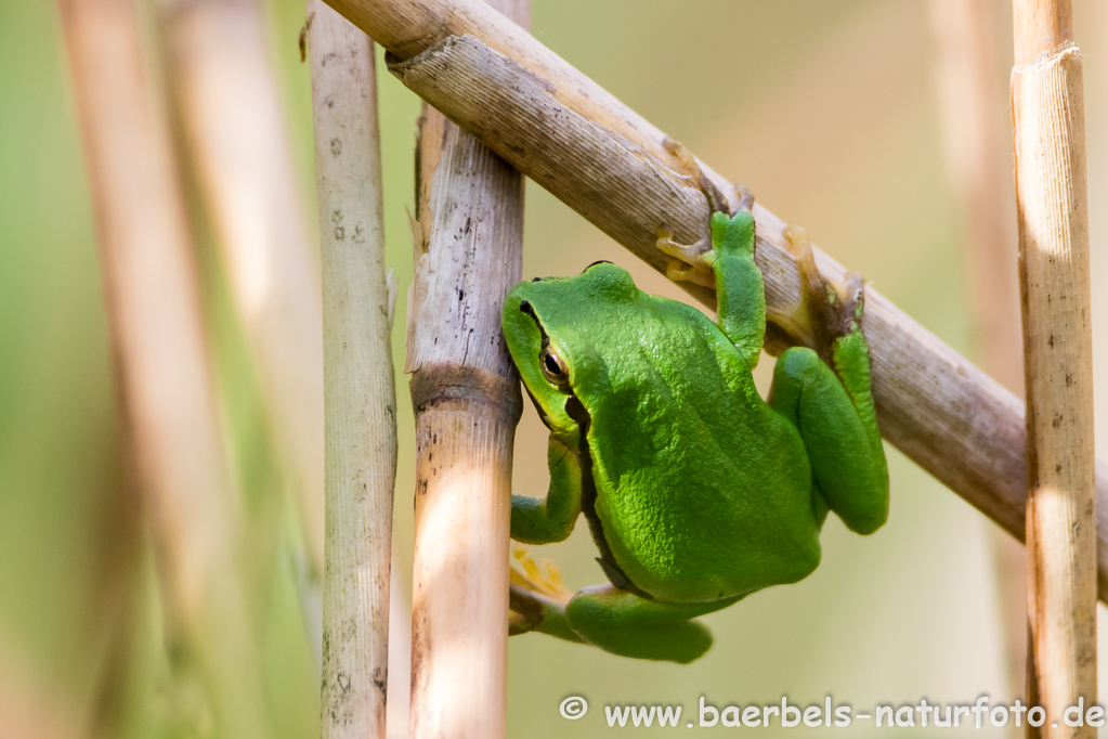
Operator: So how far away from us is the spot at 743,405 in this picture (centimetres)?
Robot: 8.5 cm
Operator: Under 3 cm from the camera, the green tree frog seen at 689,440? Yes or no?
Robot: no
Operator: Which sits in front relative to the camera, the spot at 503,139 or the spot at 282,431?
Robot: the spot at 503,139
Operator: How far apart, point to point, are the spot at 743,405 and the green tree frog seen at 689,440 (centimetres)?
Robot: 0.6 cm
